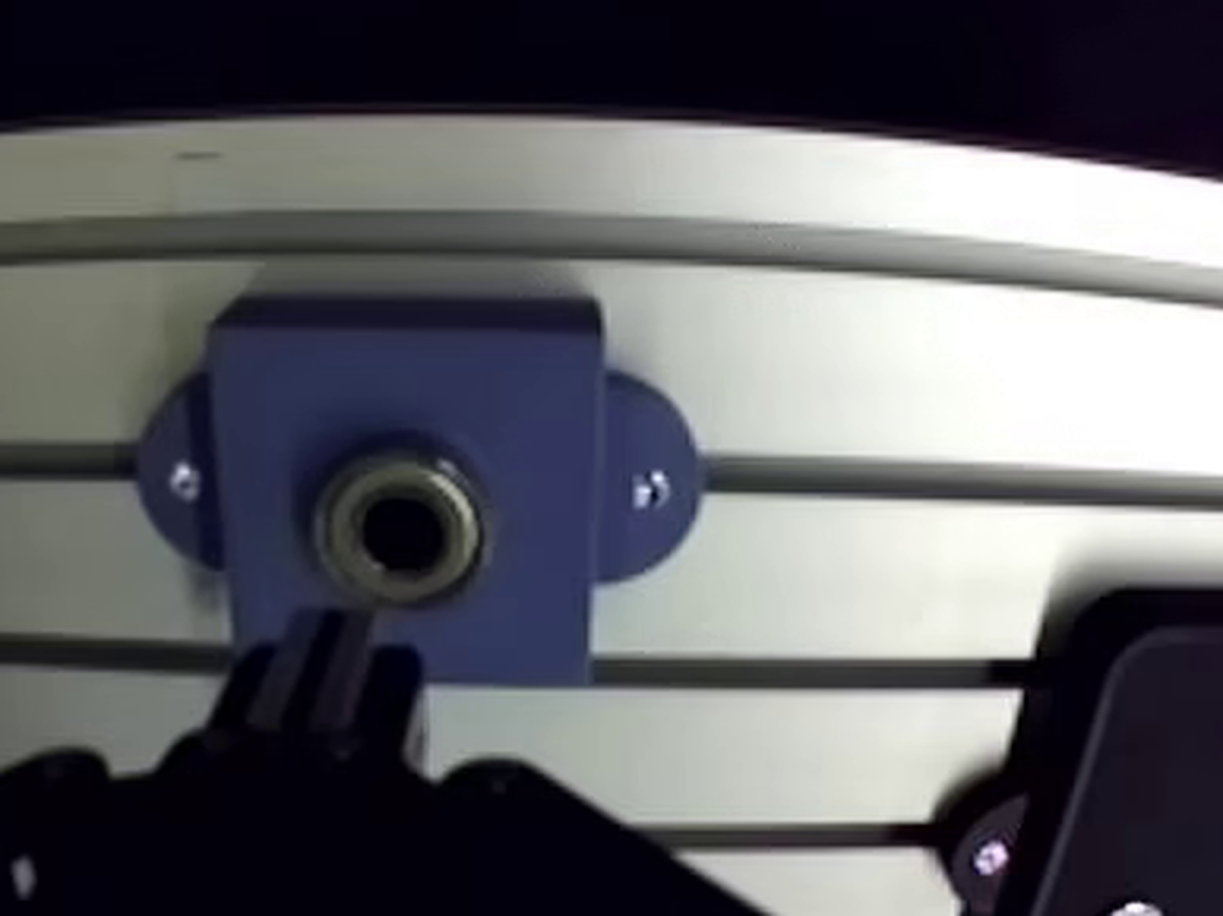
Input: Could a parallel gripper set to 47 mm close around the metal bearing @ (402, 519)?
Output: yes
